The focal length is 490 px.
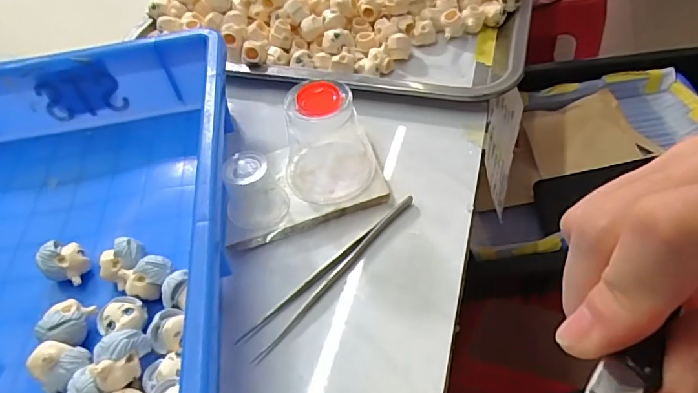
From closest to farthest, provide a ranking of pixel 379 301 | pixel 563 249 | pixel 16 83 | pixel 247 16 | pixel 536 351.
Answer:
pixel 379 301
pixel 16 83
pixel 247 16
pixel 563 249
pixel 536 351

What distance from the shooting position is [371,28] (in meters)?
0.422

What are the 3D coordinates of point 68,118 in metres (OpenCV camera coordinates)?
(-0.221, -0.061, 0.383)

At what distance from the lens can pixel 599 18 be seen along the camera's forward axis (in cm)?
100.9

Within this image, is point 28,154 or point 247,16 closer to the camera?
point 28,154

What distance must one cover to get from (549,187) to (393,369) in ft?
1.292

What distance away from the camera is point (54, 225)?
0.326 meters

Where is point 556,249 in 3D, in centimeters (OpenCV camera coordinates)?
(21.6, 5.5, 50.4)

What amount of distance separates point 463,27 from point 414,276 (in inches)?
9.59

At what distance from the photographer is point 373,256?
0.290 m

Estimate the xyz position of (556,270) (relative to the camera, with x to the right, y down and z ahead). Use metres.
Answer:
(0.199, 0.071, 0.466)

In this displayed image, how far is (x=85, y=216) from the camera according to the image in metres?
0.328

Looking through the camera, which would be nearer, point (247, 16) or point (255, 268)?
point (255, 268)

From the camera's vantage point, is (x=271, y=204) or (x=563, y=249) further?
(x=563, y=249)

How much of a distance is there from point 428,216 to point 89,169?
249mm

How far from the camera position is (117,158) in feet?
1.188

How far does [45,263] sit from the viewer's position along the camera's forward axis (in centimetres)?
27.9

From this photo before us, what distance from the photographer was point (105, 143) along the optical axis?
14.83 inches

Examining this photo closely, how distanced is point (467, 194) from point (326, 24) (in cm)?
19.6

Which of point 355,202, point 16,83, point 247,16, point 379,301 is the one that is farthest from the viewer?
point 247,16

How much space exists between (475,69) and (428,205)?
5.88 inches

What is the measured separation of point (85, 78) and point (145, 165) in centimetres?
8.1

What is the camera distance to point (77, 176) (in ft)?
1.166
